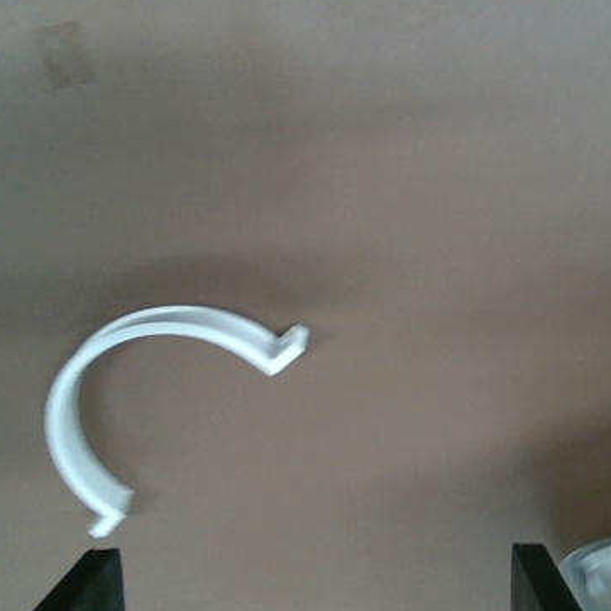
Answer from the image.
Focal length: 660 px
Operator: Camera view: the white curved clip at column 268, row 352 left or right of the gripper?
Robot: The answer is left.
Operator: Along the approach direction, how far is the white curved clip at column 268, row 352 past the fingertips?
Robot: 22.5 centimetres in the pointing direction.
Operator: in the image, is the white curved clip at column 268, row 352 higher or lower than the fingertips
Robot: The white curved clip at column 268, row 352 is higher in the image.
